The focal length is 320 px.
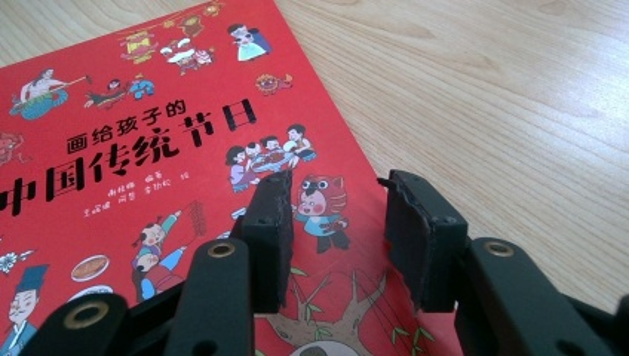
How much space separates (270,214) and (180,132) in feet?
0.307

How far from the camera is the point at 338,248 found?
107 mm

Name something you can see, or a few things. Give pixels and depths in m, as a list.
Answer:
- red cover [149, 110]: 0.154 m

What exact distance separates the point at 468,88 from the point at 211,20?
0.145 meters

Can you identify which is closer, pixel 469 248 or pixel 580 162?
pixel 469 248

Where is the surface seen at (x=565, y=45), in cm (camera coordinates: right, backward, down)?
(12.7, -16.1, -6.7)

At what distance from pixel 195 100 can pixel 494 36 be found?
157mm

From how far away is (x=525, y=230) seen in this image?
11.8cm

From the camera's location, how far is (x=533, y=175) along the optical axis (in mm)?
129

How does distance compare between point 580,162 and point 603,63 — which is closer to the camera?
point 580,162

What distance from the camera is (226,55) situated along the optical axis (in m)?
0.169

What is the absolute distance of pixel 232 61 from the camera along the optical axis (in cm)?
16.7

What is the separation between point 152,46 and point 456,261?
185 mm

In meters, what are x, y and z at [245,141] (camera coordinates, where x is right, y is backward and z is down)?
(-0.030, -0.140, -0.016)

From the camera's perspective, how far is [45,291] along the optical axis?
110mm

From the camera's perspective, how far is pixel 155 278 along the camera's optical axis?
0.097m

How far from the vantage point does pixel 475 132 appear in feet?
0.462

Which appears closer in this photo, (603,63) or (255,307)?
(255,307)
